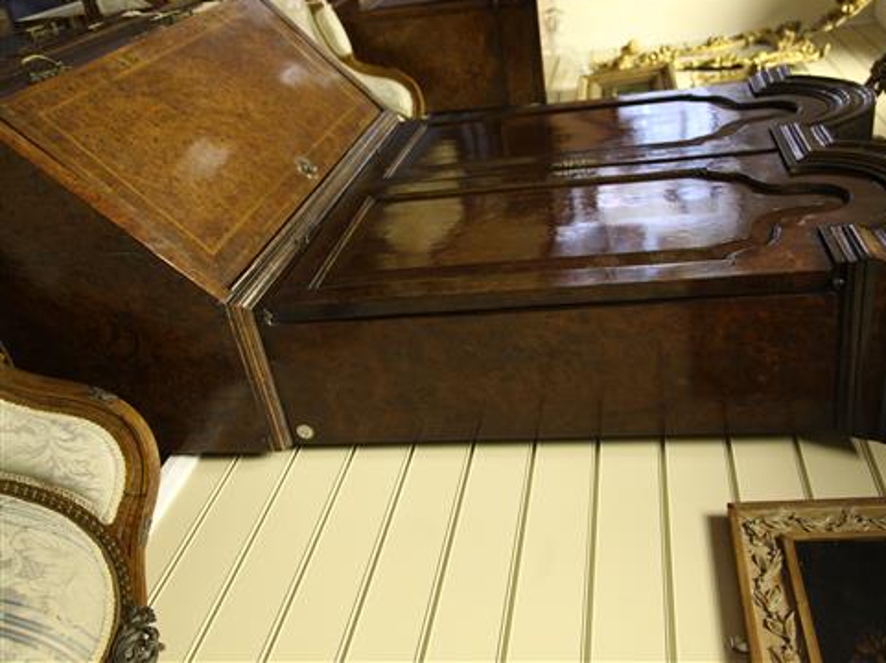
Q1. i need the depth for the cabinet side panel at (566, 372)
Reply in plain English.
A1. In camera coordinates, the cabinet side panel at (566, 372) has a depth of 1.93 metres.

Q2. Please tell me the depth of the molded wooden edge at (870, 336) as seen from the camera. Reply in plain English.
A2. The depth of the molded wooden edge at (870, 336) is 1.81 metres.

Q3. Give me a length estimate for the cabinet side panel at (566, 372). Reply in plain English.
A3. The object referred to as the cabinet side panel at (566, 372) is roughly 0.92 metres long.

